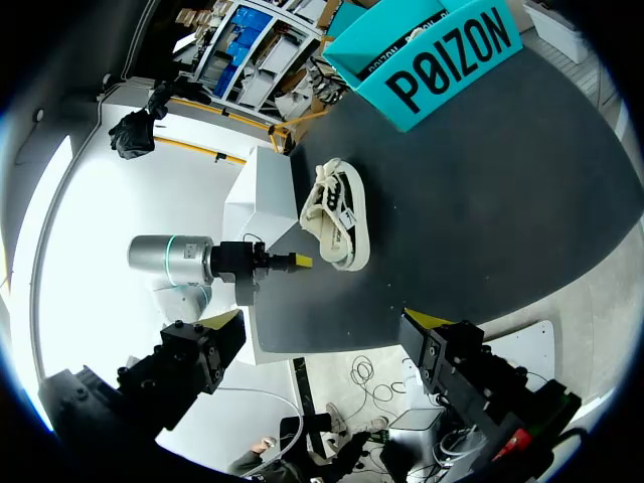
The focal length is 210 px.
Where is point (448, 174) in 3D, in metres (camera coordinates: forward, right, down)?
(0.304, 0.210, -0.110)

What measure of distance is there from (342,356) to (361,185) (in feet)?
4.355

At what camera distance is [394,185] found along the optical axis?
38.9cm

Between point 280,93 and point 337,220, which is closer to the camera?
point 337,220

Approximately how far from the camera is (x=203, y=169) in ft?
5.835

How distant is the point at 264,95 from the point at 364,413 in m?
3.022

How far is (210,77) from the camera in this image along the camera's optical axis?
5.888 ft

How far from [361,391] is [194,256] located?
1.415m

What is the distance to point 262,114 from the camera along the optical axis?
83.76 inches

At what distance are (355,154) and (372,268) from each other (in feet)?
0.909

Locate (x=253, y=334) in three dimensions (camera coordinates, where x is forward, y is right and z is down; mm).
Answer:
(1156, -434, 582)

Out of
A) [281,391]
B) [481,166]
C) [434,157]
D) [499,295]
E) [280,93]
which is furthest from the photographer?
[280,93]

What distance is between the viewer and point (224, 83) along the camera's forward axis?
63.87 inches

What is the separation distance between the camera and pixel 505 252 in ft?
0.717

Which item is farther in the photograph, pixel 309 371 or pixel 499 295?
pixel 309 371

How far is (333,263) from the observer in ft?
1.392

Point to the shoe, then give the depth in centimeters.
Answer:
(338, 216), 39.2 centimeters

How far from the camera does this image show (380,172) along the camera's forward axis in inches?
16.58
